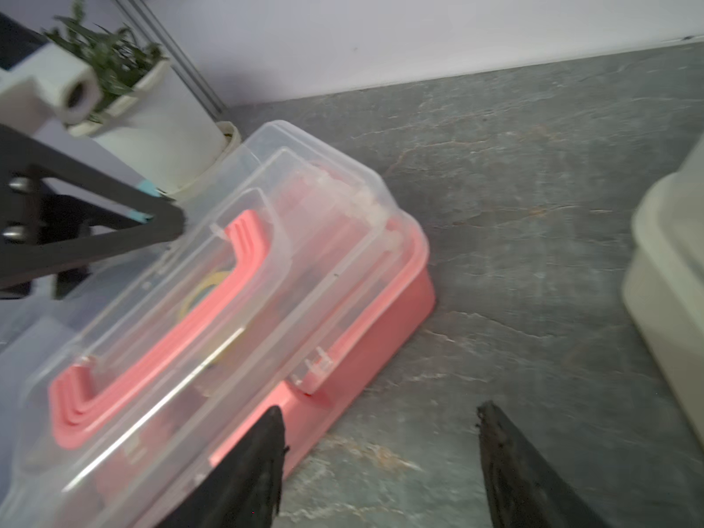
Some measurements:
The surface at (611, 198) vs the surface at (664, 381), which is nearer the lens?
surface at (664, 381)

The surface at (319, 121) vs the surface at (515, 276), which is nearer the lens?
surface at (515, 276)

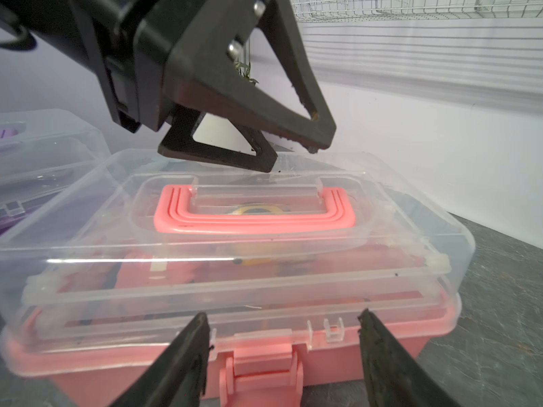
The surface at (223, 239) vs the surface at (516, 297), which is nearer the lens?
surface at (223, 239)

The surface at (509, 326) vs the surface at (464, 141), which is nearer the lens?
surface at (509, 326)

